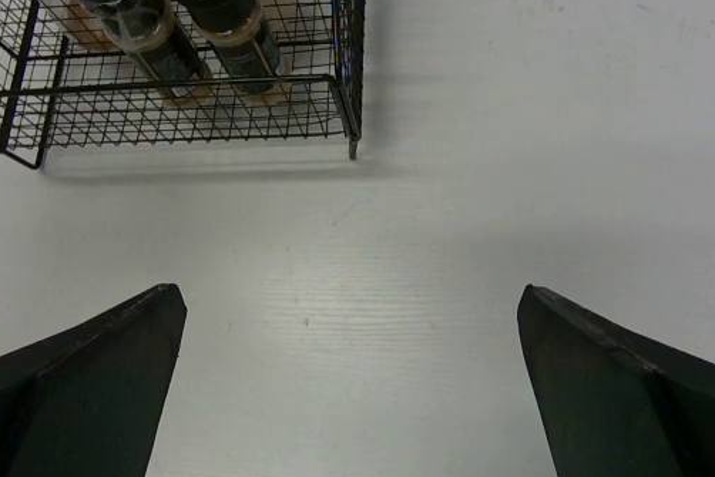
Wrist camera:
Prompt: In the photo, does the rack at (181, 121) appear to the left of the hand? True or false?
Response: True.

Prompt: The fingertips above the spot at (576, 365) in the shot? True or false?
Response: True.

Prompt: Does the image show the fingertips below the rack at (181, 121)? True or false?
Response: True.

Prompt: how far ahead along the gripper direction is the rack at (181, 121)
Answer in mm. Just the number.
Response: 246

